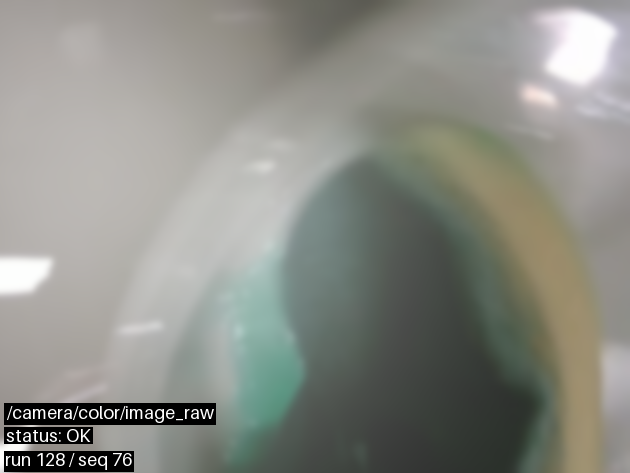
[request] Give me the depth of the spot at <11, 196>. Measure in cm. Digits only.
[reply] 6.8
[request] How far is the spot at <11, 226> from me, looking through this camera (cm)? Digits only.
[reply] 6.9
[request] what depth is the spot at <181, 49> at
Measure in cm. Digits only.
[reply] 6.2
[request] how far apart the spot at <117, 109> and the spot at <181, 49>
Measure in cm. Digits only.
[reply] 1.3
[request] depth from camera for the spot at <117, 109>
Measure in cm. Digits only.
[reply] 6.4
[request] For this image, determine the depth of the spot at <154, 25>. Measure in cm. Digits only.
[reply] 6.1
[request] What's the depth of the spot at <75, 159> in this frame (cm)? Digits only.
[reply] 6.7
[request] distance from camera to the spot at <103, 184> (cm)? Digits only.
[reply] 6.9
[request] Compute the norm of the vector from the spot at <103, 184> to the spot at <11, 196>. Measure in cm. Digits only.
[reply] 1.3
